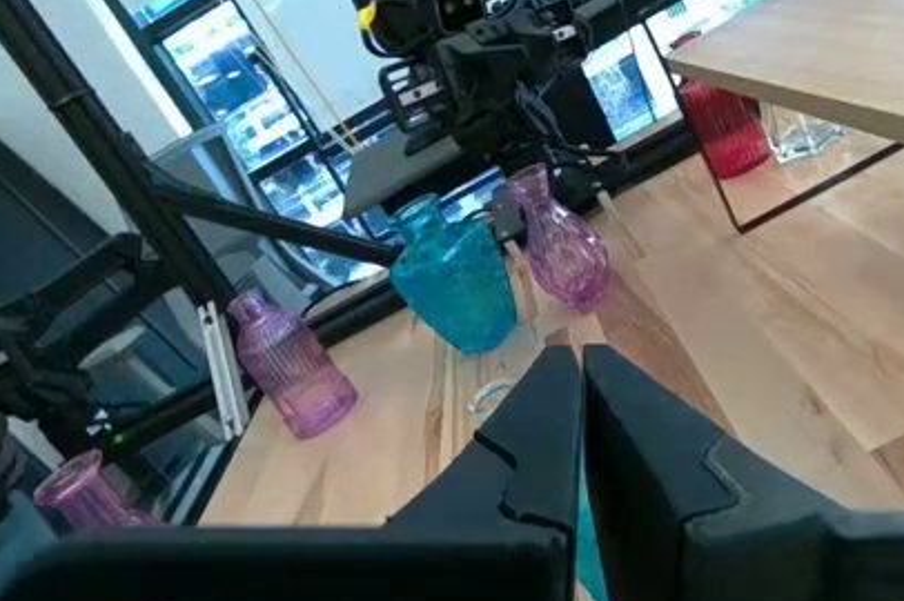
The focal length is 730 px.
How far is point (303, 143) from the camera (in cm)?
346.1
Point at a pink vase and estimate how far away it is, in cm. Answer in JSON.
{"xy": [568, 252], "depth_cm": 57.4}
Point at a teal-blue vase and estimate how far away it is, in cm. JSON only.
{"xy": [448, 272], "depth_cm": 55.9}
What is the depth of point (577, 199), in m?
0.758
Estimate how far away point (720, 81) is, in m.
0.393
